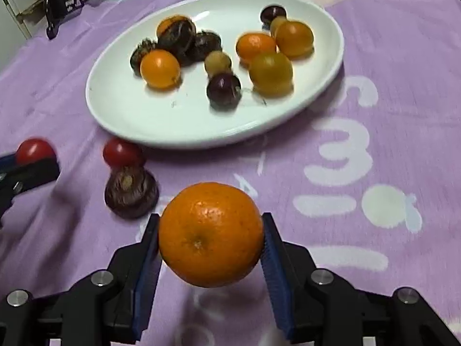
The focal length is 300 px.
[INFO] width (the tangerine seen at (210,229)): 3.8 centimetres.
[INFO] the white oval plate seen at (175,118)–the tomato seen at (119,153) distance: 6.0 centimetres.
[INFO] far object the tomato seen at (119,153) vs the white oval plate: The white oval plate.
